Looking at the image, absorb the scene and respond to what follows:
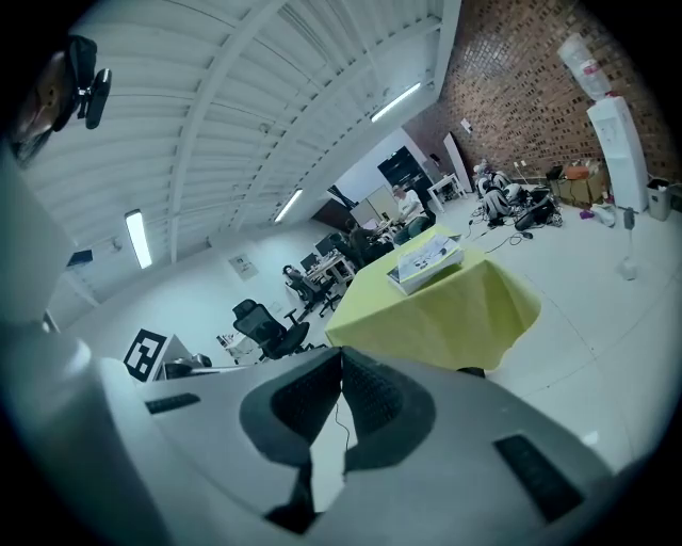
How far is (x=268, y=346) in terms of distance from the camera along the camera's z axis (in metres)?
1.675

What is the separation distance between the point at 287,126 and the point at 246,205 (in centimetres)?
178.4

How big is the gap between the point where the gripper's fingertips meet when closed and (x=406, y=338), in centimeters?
48.0

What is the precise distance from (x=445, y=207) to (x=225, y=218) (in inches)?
227.25

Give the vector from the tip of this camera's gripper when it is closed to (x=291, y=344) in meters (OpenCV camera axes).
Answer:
(-0.540, 0.755, 1.534)

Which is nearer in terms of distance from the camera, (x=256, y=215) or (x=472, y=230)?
(x=472, y=230)

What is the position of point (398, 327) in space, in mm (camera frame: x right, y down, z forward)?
(185, 184, 494)

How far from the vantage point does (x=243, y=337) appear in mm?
2369

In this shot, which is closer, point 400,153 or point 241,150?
point 241,150

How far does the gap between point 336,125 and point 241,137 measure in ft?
6.588

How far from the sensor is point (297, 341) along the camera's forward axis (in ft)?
5.431

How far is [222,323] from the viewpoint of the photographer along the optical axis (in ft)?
8.696

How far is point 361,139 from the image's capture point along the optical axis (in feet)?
10.967

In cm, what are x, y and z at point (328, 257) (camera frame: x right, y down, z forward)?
(-30.1, -33.4, 385.4)

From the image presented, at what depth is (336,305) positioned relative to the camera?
3.166 meters

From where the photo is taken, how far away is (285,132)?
6.864ft

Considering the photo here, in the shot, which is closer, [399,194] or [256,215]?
[399,194]

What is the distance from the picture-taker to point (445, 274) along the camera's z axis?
40.3 centimetres

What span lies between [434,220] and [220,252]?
4.373m

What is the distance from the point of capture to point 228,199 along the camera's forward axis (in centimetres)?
263.5

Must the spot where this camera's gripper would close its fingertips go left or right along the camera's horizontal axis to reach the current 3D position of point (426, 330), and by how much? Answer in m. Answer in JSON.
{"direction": "right", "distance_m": 0.276}

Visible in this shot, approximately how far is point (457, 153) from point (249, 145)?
500.0 cm

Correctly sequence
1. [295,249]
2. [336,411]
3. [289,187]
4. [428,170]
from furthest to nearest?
[428,170] > [295,249] > [289,187] > [336,411]

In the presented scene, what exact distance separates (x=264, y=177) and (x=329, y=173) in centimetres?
213.5

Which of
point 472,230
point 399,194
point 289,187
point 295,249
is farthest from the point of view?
point 295,249

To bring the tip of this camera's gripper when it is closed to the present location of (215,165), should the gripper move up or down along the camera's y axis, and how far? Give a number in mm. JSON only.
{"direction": "up", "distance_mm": 1593}

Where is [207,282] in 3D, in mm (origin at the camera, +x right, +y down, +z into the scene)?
(-2761, 220, 2763)
